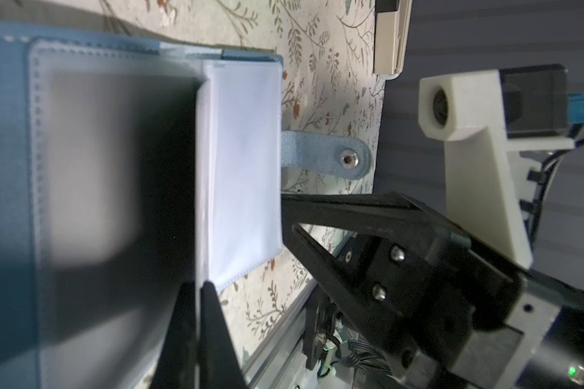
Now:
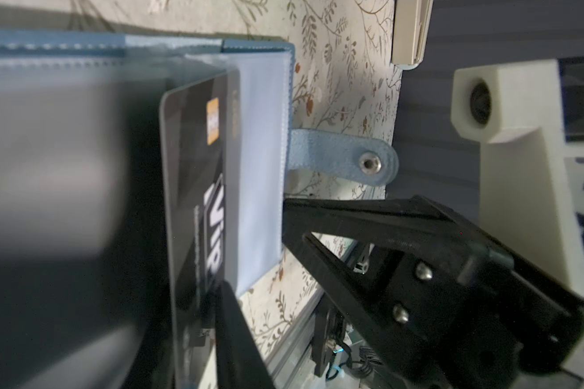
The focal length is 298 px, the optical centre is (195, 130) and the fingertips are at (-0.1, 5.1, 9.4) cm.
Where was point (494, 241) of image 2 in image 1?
[455, 226]
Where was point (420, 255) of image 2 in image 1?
[394, 239]
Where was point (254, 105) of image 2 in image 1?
[251, 107]
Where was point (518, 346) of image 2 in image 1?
[472, 309]
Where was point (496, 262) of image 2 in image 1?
[456, 242]
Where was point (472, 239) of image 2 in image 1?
[436, 224]
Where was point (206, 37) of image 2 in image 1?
[208, 46]
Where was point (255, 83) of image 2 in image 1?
[250, 87]
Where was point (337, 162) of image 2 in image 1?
[321, 159]
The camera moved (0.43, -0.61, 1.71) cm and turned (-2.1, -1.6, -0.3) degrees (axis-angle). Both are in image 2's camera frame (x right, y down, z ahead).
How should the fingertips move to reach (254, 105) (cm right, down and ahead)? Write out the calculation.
Same point in image 1: (251, 107)
Lens distortion: small
Corrected for the turn = (251, 107) rotated by (2.1, 1.6, 0.3) degrees = (260, 96)
Parallax in y = 96 - 105 = -9 px, too small to triangulate
Depth by eye: about 11.3 cm
Right of the camera = (x - centre x) * depth / focal length = (254 - 195) * 11.3 / 298 = 2.2 cm
Down from the camera = (y - centre y) * depth / focal length = (105 - 130) * 11.3 / 298 = -0.9 cm
Offset = (right, down, depth) - fingertips = (2.2, -0.9, 11.3) - (-0.1, 5.1, 9.4) = (2.3, -6.0, 1.9) cm
Between the fingers? no
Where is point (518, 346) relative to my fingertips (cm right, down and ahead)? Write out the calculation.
Same point in image 1: (472, 309)
Lens distortion: small
Corrected for the turn = (472, 309) rotated by (2.1, 1.6, 0.3) degrees = (481, 300)
Parallax in y = 300 - 346 = -46 px
Pixels from centre = 300 - 130 = 170 px
Depth = (focal length * move down - pixels from centre * move ahead) / parallax = (298 * (-0.61) - 170 * 1.71) / (-46) = (-181.78 - 290.7) / (-46) = -472.48 / (-46) = 10.3 cm
Right of the camera: about 11.3 cm
Down from the camera: about 7.0 cm
Offset = (right, down, depth) - fingertips = (11.3, 7.0, 10.3) - (-0.1, 5.1, 9.4) = (11.4, 1.9, 0.9) cm
Between the fingers? no
